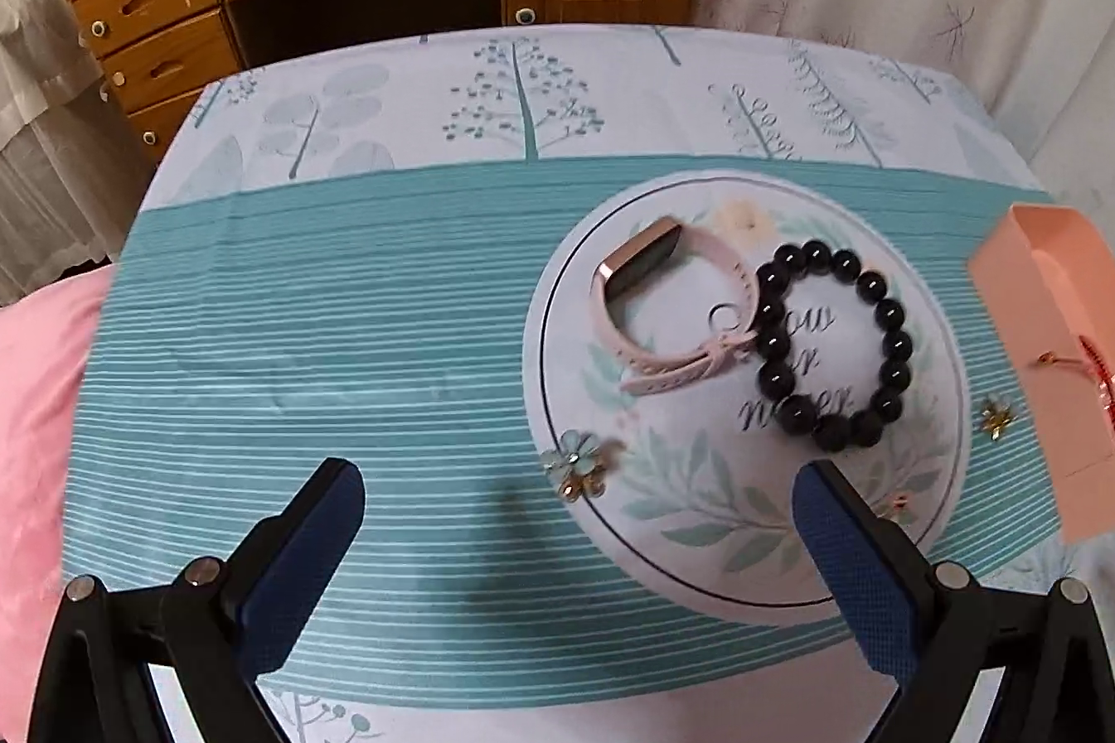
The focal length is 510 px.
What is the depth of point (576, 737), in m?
0.120
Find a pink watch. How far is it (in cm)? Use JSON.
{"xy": [647, 253], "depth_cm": 18.9}
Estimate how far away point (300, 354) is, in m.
0.181
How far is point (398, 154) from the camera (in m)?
0.238
